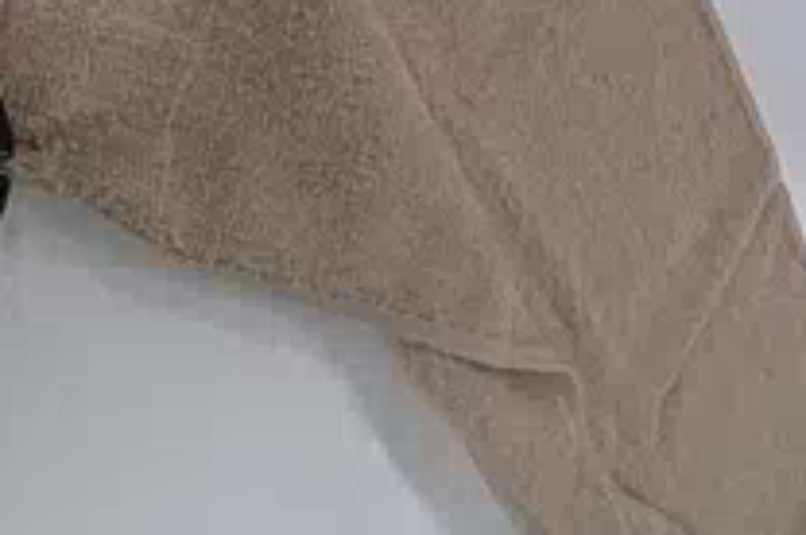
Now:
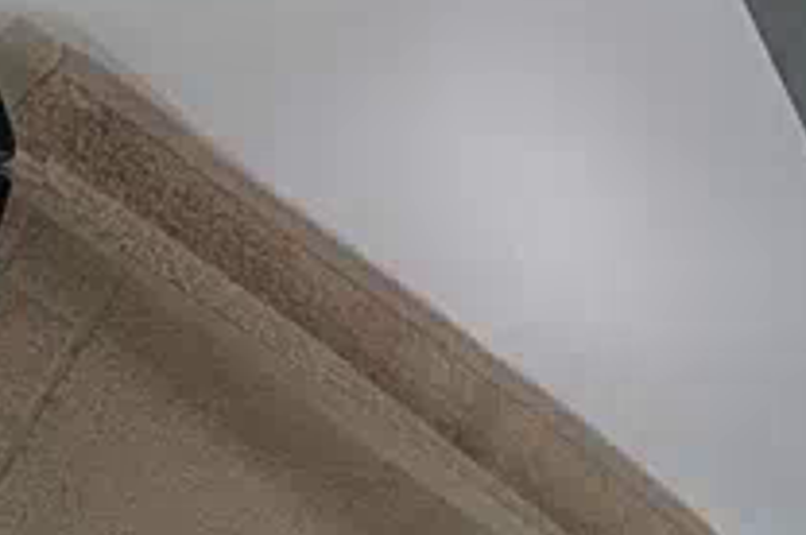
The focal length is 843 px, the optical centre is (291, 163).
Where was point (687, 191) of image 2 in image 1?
out of view
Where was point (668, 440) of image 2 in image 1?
out of view
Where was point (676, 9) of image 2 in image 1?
out of view
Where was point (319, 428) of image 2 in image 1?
out of view
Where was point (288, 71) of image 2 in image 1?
out of view
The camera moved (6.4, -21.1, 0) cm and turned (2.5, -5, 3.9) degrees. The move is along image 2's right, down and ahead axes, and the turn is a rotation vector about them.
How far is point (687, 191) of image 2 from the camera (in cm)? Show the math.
Same point in image 1: out of view, so can't triangulate
Depth by eye ~ 39.5 cm
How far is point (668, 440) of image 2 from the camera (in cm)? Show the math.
Same point in image 1: out of view, so can't triangulate
Depth by eye ~ 38.8 cm
